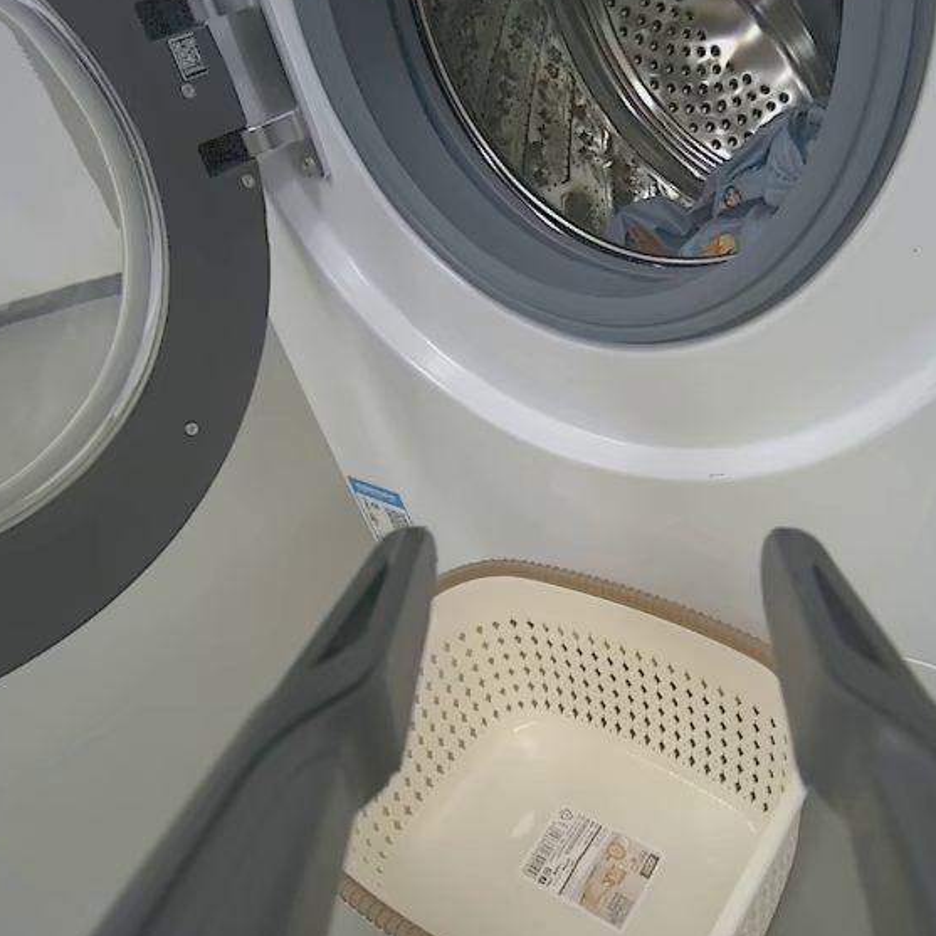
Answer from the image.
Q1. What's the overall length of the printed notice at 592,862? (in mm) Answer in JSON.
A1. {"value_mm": 73}

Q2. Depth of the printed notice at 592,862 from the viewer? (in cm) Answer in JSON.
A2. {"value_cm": 49.8}

